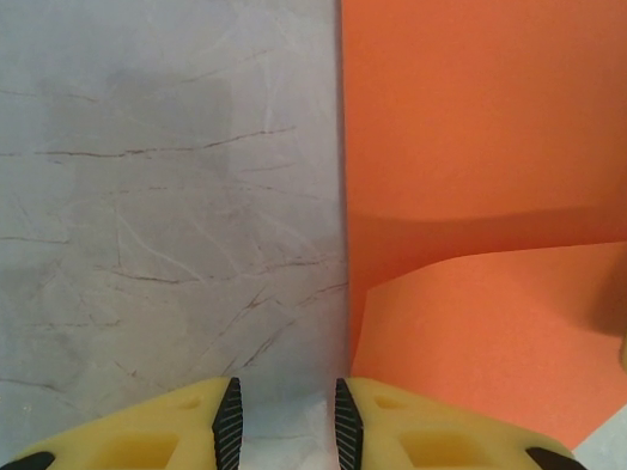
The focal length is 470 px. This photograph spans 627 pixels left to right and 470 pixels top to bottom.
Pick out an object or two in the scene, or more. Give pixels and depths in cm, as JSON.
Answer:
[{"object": "paper", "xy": [506, 115], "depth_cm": 9.8}]

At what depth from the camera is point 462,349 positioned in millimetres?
104

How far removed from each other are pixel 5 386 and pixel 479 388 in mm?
95

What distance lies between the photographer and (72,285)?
0.261ft

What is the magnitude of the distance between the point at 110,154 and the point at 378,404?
0.061m

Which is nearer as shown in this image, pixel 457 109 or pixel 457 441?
pixel 457 441

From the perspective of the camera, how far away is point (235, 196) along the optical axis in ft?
0.283

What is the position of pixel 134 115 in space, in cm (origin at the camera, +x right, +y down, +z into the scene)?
(-3.0, -2.0, 7.8)

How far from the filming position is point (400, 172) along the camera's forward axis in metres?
0.094

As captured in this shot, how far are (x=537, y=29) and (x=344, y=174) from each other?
49 mm

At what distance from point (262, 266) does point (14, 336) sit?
1.78 inches

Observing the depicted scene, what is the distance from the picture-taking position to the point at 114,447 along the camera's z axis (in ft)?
0.222

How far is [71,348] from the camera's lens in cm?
8.2

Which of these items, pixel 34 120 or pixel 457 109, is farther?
pixel 457 109

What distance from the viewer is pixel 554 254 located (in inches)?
4.12

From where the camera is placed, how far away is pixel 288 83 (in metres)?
0.085

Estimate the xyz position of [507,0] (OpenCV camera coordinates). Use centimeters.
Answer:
(3.8, -4.6, 9.2)
